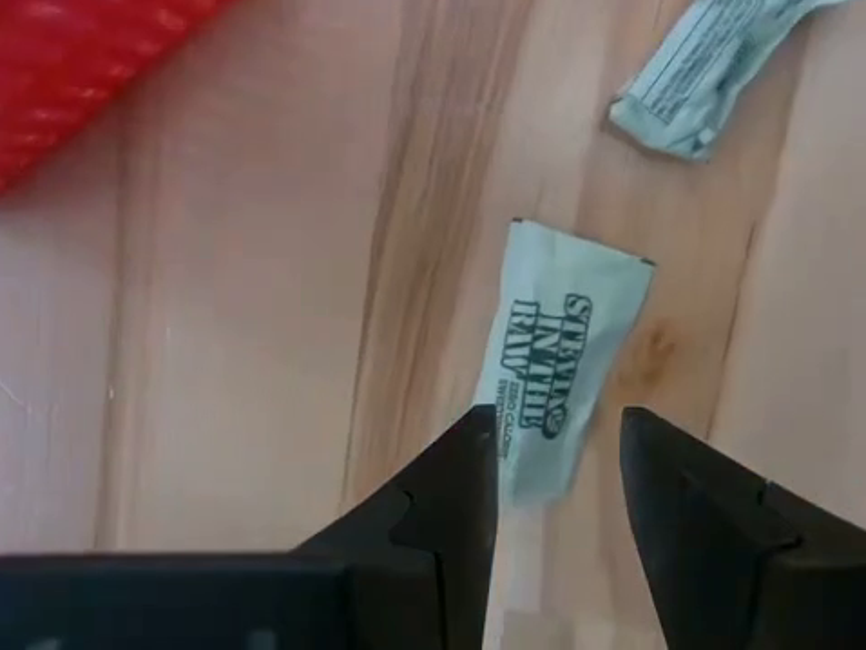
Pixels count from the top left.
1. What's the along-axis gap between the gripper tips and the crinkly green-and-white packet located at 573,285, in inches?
1.2
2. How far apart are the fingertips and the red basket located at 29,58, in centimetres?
10.4
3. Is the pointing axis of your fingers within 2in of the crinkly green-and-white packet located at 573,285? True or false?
true
